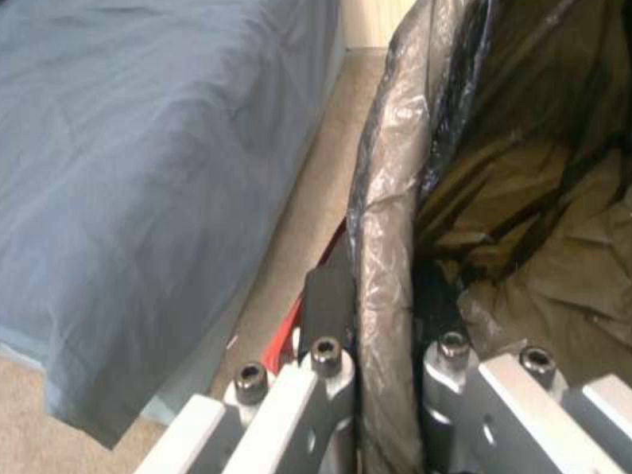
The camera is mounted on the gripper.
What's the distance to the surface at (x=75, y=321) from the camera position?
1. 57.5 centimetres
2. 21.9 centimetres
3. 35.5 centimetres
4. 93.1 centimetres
3.
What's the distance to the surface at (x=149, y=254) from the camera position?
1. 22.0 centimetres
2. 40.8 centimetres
2.
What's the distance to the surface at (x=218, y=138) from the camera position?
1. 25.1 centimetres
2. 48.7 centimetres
2.
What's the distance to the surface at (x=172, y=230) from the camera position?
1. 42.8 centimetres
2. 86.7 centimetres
1.
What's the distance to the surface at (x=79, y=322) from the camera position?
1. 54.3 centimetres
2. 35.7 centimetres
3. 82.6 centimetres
2.
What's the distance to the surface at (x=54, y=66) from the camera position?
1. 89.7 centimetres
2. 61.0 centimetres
2.
